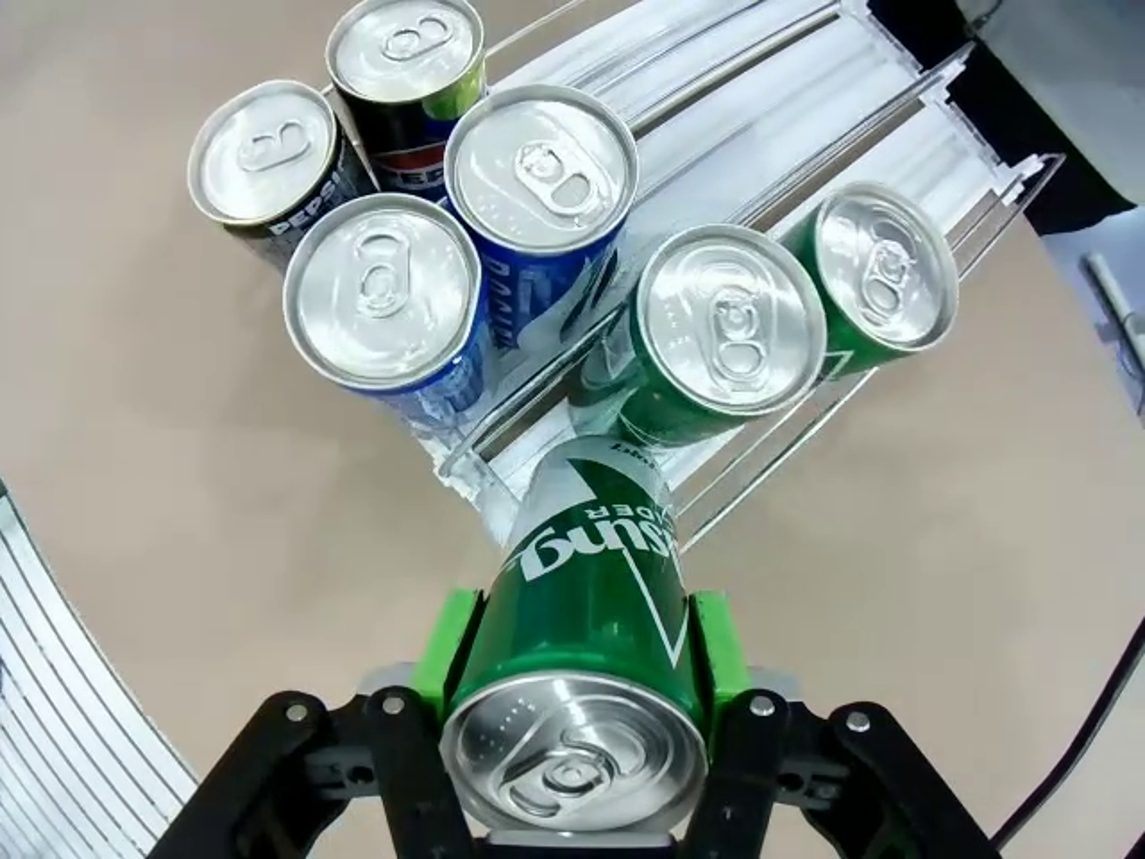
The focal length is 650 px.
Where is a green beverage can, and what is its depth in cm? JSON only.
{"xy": [587, 600], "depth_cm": 11.5}
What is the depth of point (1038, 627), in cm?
31.4
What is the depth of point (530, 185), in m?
0.16
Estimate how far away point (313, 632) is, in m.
0.29
